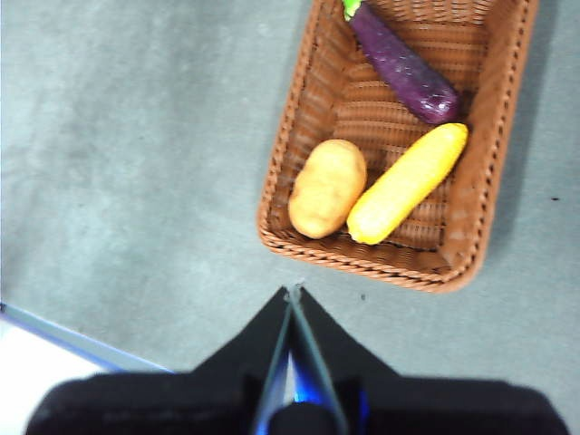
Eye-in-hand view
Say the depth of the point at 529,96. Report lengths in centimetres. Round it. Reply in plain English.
From where the picture was taken, the point at 529,96 is about 37 centimetres away.
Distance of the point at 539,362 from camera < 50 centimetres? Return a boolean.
True
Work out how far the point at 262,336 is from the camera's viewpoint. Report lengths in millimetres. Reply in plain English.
In camera coordinates, the point at 262,336 has a depth of 93 millimetres.
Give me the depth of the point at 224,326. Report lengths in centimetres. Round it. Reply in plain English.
In this image, the depth of the point at 224,326 is roughly 43 centimetres.
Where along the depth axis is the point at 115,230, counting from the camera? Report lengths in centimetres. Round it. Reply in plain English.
Measured from the camera, the point at 115,230 is 51 centimetres away.
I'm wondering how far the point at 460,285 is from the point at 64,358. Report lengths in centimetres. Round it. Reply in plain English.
In the real scene, the point at 64,358 and the point at 460,285 are separated by 46 centimetres, point to point.
